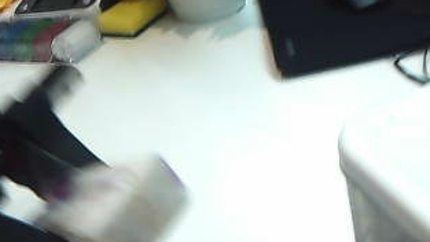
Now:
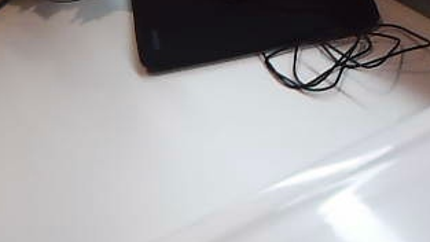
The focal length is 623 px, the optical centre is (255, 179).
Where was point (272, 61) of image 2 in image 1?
[402, 63]
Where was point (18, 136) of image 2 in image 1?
[169, 132]
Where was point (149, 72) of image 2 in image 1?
[284, 76]
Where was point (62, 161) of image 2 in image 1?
[210, 151]
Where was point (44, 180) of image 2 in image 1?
[196, 167]
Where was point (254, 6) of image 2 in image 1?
[382, 15]
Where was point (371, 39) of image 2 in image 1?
out of view
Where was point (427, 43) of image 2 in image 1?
out of view
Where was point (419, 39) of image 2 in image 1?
out of view
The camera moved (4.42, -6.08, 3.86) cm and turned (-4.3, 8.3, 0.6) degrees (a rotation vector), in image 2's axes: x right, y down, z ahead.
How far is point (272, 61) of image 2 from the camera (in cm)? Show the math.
Same point in image 1: (402, 63)
Lens distortion: small
With the camera's turn undone = (402, 63) rotated by (4.3, -8.3, -0.6) degrees = (309, 16)
Shift in y = 16 − 61 = -45 px
Pixels from centre = 16 − 179 = -163 px
Depth = (focal length × move down − pixels from centre × move ahead) / shift = (623 × (-6.08) − (-163) × 3.86) / (-45) = (-3787.84 − (-629.18)) / (-45) = -3158.66 / (-45) = 70.2 cm
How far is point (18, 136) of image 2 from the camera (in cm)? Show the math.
Same point in image 1: (169, 132)
Lens distortion: small
With the camera's turn undone = (169, 132) rotated by (4.3, -8.3, -0.6) degrees = (72, 84)
Shift in x = 72 − 18 = 54 px
Pixels from centre = 72 − 255 = -183 px
Depth = (focal length × move right − pixels from centre × move ahead) / shift = (623 × 4.42 − (-183) × 3.86) / 54 = (2753.66 − (-706.38)) / 54 = 3460.04 / 54 = 64.1 cm
